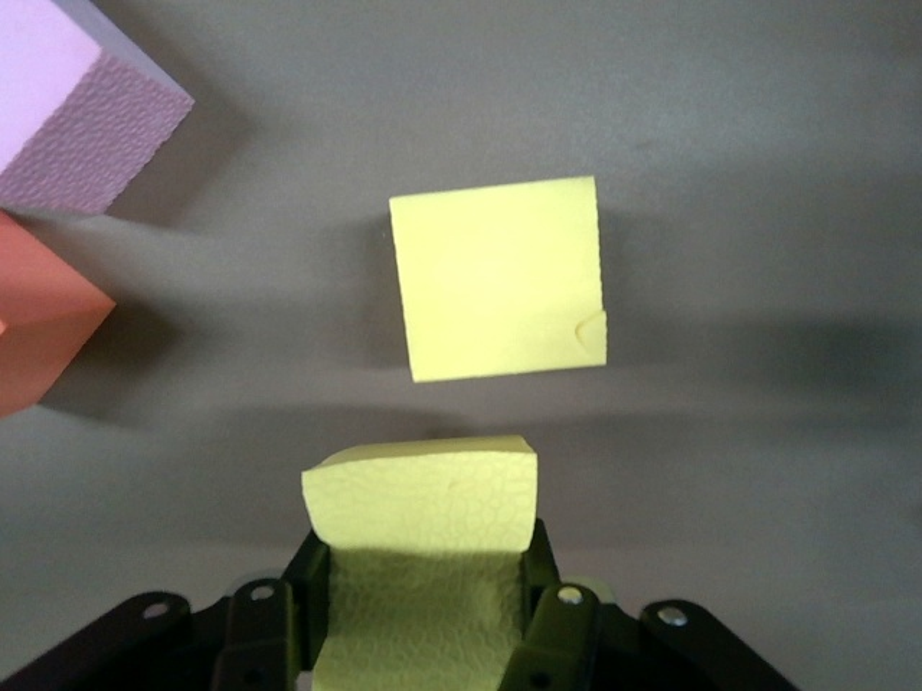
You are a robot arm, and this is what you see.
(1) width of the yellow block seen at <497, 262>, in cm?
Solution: 6.3
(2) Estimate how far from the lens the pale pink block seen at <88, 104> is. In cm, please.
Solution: 16.8
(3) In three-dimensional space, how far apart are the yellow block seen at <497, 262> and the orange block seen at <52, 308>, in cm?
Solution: 15.9
